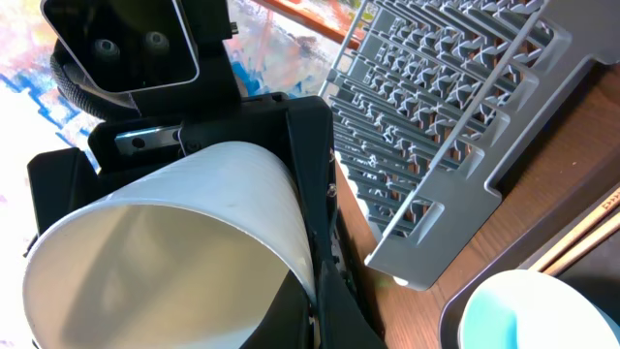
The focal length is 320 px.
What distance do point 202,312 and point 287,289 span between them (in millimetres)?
66

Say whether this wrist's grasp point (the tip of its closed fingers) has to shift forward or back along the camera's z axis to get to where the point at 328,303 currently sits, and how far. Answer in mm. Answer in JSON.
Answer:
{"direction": "back", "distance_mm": 27}

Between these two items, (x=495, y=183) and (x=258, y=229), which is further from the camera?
(x=495, y=183)

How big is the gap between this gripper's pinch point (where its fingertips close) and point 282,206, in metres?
0.026

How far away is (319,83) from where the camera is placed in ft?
3.019

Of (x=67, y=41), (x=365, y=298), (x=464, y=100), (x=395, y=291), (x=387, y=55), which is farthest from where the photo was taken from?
(x=387, y=55)

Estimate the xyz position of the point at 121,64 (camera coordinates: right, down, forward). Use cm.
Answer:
(-7.2, -4.2, 12.1)

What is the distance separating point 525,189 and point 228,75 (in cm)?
32.4

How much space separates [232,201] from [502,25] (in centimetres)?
42.2

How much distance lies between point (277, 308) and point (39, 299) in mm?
68

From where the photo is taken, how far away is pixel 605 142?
27.0 centimetres

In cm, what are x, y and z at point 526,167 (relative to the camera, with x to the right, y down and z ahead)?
(23.3, -0.6, 33.1)

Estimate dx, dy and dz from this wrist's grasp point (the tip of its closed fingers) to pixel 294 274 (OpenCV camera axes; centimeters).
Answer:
(-0.3, -1.0, -1.7)

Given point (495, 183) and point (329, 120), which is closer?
point (329, 120)

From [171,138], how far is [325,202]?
87 mm

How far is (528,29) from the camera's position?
26.1 cm

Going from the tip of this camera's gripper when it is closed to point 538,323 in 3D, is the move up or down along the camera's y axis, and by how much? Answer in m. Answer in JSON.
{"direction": "down", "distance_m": 0.097}

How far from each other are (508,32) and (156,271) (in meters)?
0.438

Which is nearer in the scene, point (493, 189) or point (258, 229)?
point (258, 229)

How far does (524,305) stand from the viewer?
27.8 cm

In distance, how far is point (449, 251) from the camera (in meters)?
0.374

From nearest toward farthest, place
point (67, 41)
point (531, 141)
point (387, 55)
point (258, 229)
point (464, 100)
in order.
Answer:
point (258, 229), point (67, 41), point (531, 141), point (464, 100), point (387, 55)

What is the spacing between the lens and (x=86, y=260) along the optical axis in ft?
0.318

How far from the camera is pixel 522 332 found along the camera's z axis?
283 mm

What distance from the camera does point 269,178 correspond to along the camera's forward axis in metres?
0.112

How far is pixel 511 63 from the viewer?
276 millimetres

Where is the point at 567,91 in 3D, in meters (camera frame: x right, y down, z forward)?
(0.246, -0.077, 0.295)
